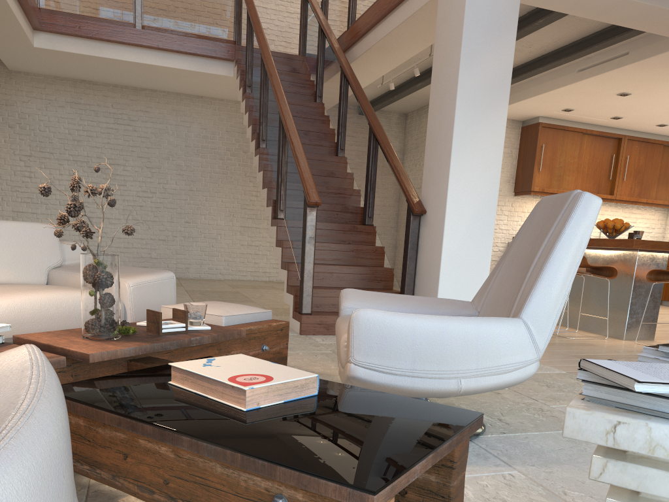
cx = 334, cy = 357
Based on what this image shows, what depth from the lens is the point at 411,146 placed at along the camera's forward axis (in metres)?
9.89

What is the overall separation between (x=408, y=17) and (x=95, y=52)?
420 centimetres

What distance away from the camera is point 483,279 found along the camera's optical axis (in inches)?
180

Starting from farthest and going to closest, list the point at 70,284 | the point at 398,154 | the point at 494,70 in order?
the point at 398,154
the point at 494,70
the point at 70,284

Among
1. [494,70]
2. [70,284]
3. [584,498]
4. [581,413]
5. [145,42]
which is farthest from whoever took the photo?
[145,42]

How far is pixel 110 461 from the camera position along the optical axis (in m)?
1.36

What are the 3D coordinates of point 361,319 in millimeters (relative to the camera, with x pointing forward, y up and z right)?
(1908, 125, 91)

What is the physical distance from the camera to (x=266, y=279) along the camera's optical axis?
9.91m

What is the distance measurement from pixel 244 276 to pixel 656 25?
6675 mm

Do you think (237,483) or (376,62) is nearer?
(237,483)

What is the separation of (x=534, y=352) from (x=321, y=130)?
5.41 m

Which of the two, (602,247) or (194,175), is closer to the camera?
(602,247)

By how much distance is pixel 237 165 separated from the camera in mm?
9370

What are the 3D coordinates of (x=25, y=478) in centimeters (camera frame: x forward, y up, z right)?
(61, -13, -33)

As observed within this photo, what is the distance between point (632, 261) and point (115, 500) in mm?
5136

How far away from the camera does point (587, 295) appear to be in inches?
228

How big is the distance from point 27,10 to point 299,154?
4.12 meters

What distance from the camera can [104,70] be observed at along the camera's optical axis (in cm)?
787

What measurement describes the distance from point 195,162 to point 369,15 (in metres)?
4.01

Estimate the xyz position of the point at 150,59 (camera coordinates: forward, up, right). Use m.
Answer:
(7.42, 3.87, -2.40)

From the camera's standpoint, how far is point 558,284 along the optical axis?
210cm

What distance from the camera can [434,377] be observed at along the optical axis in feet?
6.39

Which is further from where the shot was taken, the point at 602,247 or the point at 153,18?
the point at 153,18
